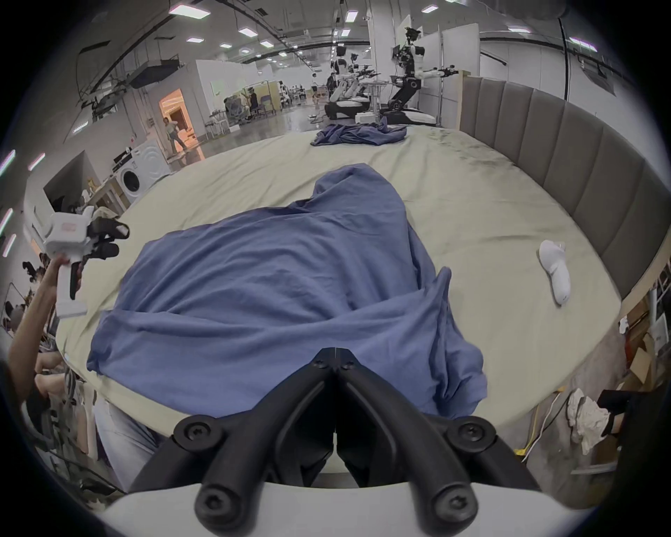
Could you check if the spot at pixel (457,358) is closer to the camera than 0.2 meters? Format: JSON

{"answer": true}

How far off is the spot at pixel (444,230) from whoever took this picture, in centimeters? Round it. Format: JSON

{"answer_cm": 30}

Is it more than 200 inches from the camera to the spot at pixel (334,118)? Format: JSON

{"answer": false}

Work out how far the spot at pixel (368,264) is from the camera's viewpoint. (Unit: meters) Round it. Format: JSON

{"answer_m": 0.25}

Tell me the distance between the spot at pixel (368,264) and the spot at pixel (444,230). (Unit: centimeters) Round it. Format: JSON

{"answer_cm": 16}

